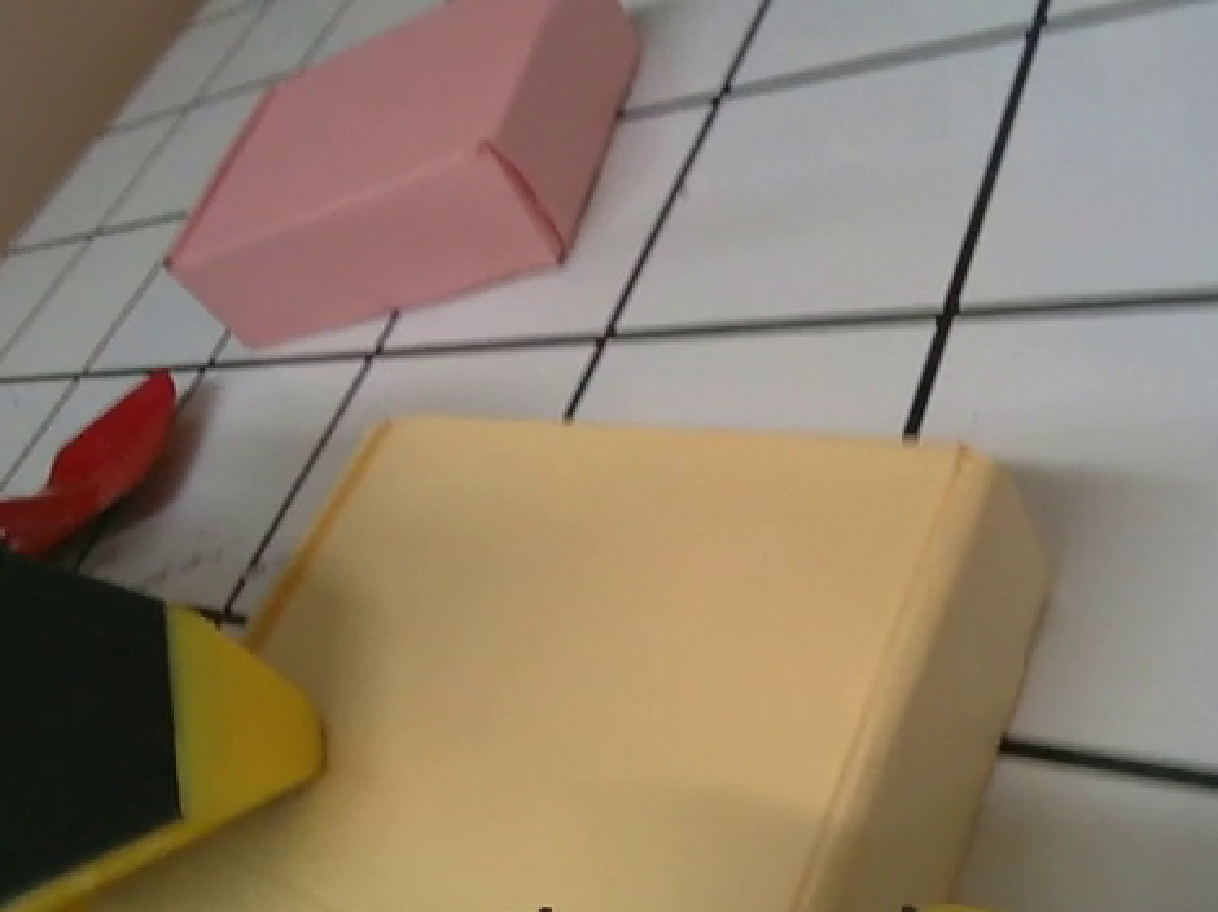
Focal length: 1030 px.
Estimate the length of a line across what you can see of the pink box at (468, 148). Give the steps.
Physical size ≈ 17.2 cm
Edge pixels: (185, 283), (632, 71)
Apparent size = √((632 - 185)² + (283 - 71)²) = 495 px
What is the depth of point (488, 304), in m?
0.325
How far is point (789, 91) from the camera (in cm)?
30.8
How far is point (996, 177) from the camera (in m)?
0.248
